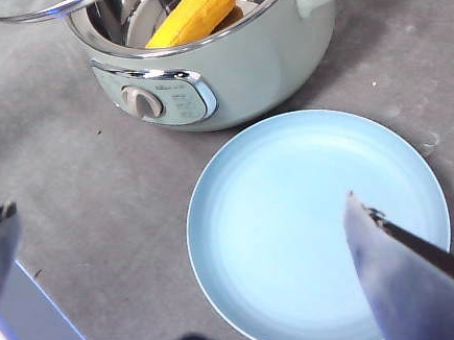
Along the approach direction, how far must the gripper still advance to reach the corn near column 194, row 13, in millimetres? It's 343 millimetres.
